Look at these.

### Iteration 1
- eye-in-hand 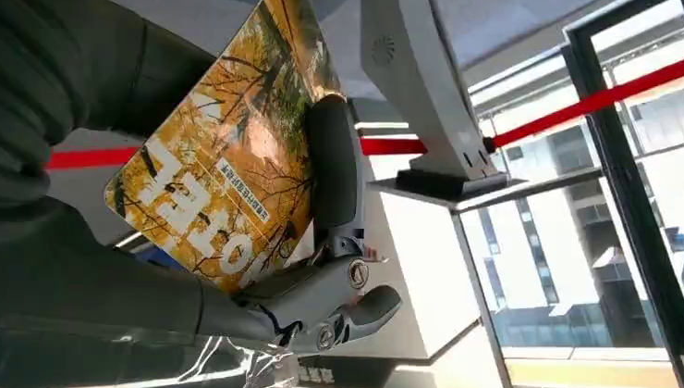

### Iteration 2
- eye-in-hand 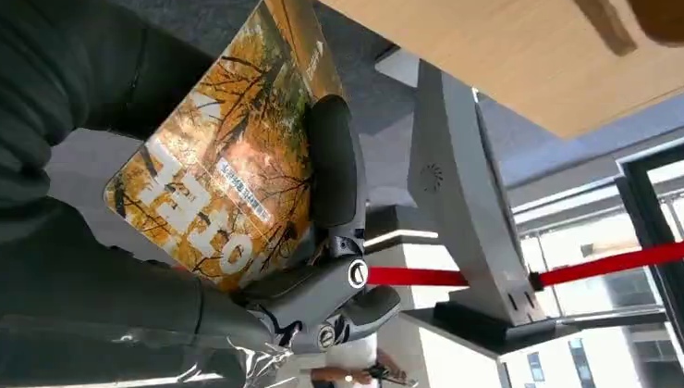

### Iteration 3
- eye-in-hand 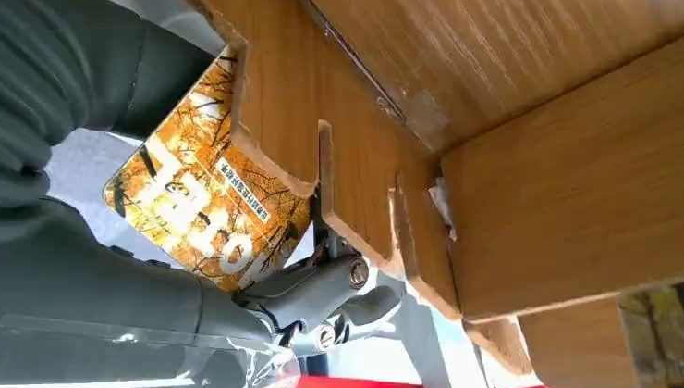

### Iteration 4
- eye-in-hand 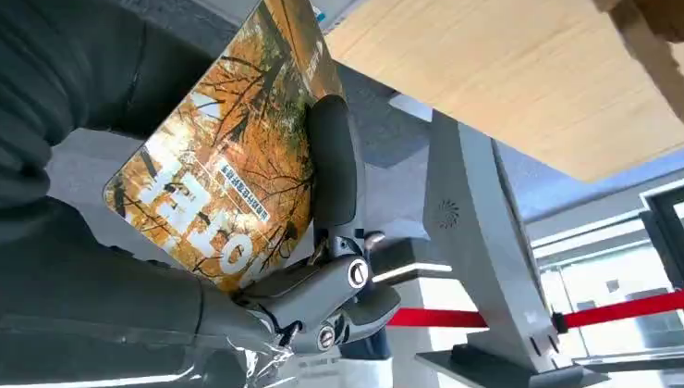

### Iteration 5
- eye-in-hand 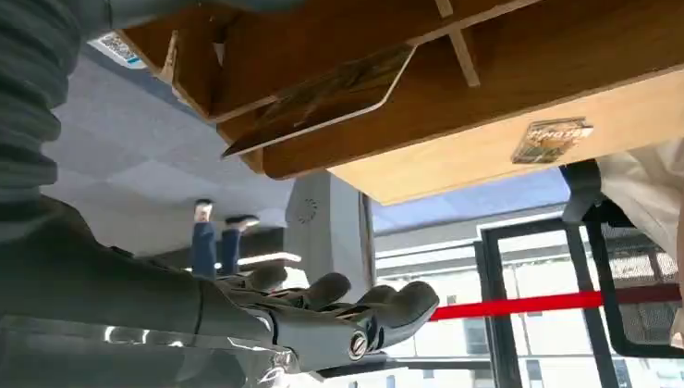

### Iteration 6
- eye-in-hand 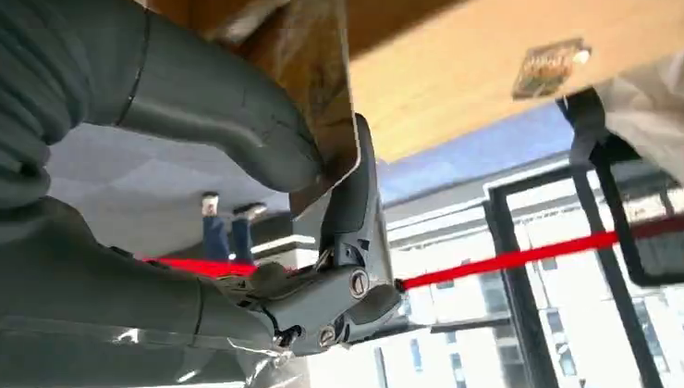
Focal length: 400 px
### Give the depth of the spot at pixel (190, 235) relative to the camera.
Approx. 3.52 m

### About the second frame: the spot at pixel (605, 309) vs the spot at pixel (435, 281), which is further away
The spot at pixel (605, 309)

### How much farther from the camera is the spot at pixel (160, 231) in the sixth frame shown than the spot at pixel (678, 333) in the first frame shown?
0.61 m

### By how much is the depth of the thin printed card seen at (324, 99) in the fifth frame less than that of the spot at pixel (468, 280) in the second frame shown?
1.01 m

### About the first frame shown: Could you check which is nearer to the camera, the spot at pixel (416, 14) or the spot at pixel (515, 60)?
The spot at pixel (416, 14)

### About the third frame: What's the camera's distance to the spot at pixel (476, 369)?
Approx. 1.22 m

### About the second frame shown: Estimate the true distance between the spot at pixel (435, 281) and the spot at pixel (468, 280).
Approx. 0.11 m

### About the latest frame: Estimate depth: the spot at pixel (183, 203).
Approx. 2.79 m

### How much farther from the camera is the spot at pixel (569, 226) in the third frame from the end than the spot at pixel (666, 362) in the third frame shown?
2.83 m

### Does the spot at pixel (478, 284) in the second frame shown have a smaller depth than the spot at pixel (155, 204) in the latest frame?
Yes

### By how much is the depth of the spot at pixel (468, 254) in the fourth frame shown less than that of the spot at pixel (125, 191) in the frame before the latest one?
1.35 m

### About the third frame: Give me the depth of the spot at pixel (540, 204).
Approx. 0.10 m

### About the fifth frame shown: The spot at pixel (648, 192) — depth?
Approx. 0.78 m

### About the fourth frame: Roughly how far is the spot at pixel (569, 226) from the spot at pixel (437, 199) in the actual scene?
Approx. 2.11 m

